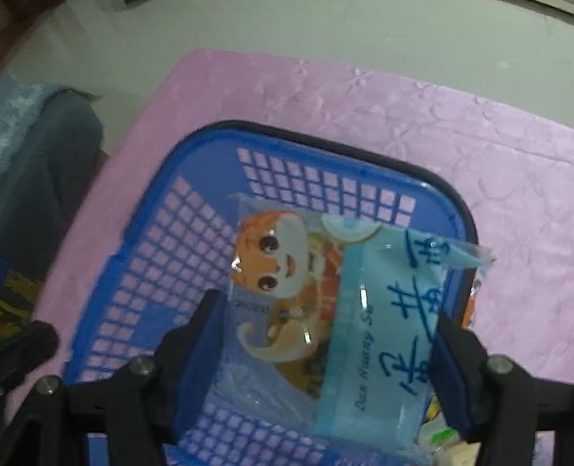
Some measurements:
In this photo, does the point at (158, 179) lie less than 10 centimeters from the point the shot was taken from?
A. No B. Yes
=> A
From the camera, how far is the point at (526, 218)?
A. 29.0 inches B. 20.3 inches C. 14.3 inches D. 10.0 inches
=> D
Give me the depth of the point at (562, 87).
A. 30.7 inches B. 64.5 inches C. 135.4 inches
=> A
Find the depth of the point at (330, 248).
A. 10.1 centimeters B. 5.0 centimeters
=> A
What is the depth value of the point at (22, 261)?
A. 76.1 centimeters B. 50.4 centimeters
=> B
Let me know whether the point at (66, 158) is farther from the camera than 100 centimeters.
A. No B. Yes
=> A
